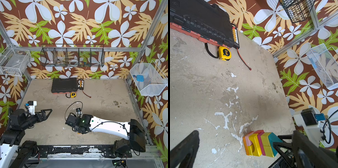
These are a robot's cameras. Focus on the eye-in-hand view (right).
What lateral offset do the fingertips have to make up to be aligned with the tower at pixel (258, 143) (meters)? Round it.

right by 0.05 meters

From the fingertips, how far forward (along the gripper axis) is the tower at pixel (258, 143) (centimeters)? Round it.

approx. 14 centimeters

